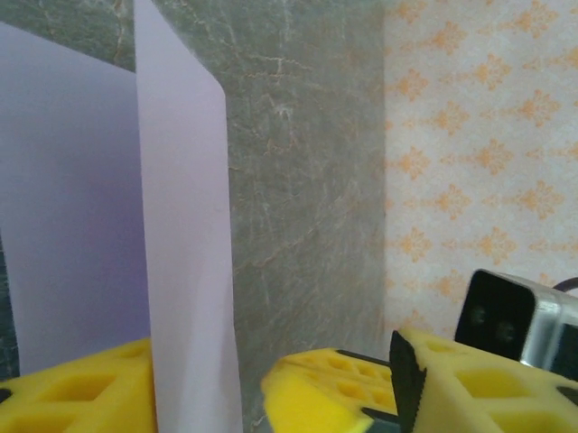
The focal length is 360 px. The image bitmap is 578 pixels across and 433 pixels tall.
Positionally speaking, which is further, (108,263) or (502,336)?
(502,336)

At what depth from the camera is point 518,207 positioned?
1.793ft

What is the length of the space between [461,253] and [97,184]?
58.7 cm

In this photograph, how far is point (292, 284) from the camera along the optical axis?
24.5 centimetres

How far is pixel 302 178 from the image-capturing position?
0.263 meters

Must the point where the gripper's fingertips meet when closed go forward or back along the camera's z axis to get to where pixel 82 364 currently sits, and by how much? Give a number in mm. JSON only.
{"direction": "back", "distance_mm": 19}

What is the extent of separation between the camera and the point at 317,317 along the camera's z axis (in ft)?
0.942

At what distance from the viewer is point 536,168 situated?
1.769ft

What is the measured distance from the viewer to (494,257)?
21.92 inches

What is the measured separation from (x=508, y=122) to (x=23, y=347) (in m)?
0.659

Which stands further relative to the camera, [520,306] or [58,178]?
[520,306]

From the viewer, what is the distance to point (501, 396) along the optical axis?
0.068 m

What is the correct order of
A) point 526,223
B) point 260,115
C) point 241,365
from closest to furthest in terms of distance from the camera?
1. point 241,365
2. point 260,115
3. point 526,223

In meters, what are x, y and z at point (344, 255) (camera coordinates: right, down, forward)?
(0.060, 0.038, 0.355)

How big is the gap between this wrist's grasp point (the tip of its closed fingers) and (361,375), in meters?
0.071

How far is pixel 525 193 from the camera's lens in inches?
21.41

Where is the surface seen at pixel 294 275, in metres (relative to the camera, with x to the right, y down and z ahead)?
(0.007, 0.041, 0.248)

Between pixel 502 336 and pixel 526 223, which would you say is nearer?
pixel 502 336

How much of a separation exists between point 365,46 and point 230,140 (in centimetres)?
34.5

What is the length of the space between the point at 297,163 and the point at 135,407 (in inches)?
8.12

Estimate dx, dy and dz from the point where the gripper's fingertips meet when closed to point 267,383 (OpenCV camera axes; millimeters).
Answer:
(-8, 29, 42)

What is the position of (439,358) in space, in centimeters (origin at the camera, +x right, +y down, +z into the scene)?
(3.2, 2.9, 7.2)

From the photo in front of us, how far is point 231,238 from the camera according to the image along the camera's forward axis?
0.590 feet

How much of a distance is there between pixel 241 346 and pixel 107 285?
0.092 metres

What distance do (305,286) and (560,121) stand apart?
1.697 ft

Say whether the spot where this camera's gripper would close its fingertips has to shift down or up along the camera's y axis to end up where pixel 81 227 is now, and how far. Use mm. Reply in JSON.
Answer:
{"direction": "up", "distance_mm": 32}

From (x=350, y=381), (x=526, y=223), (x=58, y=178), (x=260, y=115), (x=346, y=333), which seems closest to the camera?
(x=58, y=178)
